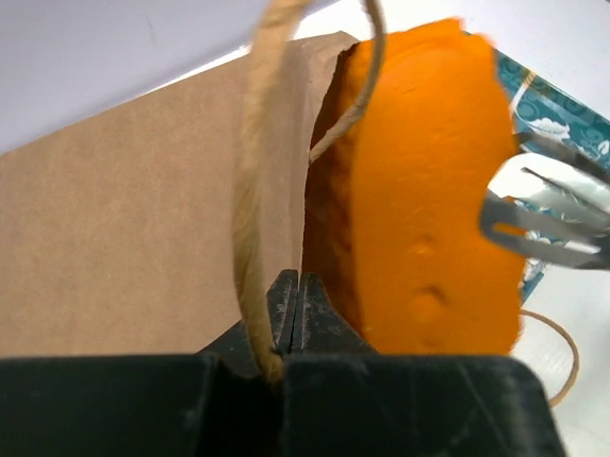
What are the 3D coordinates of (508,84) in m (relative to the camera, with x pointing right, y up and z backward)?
(0.259, 0.184, -0.522)

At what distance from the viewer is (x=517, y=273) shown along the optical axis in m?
0.19

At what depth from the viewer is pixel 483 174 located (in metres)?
0.18

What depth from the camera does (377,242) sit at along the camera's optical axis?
0.638 ft

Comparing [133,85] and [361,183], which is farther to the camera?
[133,85]

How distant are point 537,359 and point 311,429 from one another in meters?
0.41

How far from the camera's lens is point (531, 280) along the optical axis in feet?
1.31

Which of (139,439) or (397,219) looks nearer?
(139,439)

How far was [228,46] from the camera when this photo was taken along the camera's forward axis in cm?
52.4

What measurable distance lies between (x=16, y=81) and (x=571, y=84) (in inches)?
24.94

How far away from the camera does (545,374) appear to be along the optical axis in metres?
0.36

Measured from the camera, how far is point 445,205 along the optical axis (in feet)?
0.61

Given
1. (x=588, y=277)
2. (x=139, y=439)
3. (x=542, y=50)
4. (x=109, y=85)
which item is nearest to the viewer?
(x=139, y=439)

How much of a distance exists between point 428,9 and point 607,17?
0.27 m

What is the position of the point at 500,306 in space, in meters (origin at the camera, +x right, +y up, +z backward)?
(0.093, -0.037, -0.193)

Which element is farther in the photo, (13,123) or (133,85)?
(133,85)

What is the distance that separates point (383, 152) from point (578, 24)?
1.978 ft

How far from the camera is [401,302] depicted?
0.20 m

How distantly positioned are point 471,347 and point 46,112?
0.45 m

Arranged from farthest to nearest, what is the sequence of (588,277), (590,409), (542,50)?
(542,50)
(588,277)
(590,409)

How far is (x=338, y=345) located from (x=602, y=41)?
2.321 ft

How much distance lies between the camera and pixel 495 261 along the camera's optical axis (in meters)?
0.19

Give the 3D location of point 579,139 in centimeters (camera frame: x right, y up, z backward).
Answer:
(32.9, 10.7, -48.6)
